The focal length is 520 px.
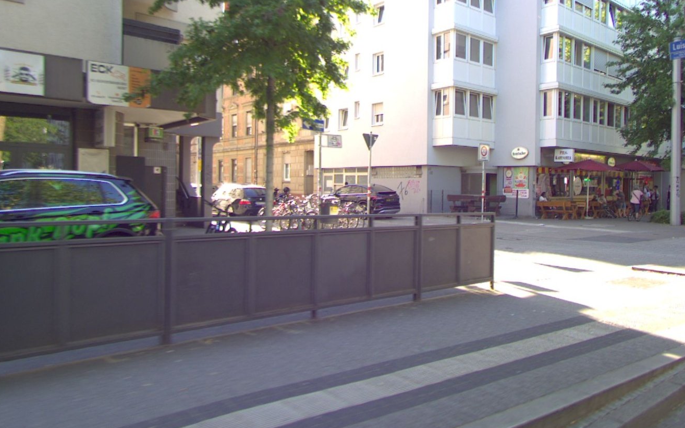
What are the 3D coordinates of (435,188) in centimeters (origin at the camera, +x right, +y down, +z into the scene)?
(469, -123, 2604)

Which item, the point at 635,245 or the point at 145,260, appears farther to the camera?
the point at 635,245

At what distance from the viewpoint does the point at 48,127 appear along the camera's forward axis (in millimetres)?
13246

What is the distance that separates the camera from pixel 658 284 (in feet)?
26.0

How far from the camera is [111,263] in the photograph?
3.74 m

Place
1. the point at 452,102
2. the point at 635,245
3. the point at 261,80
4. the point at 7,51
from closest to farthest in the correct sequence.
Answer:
the point at 7,51 < the point at 261,80 < the point at 635,245 < the point at 452,102

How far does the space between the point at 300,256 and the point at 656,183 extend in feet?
122

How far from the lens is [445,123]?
82.1ft

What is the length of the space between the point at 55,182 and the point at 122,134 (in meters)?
7.48

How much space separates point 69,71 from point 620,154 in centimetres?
3089

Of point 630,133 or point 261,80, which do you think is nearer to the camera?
point 261,80

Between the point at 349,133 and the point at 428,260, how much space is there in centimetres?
2467

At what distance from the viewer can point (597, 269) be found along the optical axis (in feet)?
30.6

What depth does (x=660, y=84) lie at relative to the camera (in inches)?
906

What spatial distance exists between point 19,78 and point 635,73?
2506 centimetres

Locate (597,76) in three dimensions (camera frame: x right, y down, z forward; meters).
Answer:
(13.57, -7.00, 27.01)

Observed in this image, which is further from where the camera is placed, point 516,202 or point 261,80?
point 516,202

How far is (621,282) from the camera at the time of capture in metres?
7.94

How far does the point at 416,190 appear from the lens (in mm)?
26362

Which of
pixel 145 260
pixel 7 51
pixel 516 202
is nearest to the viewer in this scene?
pixel 145 260

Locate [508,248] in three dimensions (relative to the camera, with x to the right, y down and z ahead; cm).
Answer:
(398, 80, 1243)

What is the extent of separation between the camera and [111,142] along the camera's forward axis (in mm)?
12069

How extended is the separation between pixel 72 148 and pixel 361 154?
19.1 m
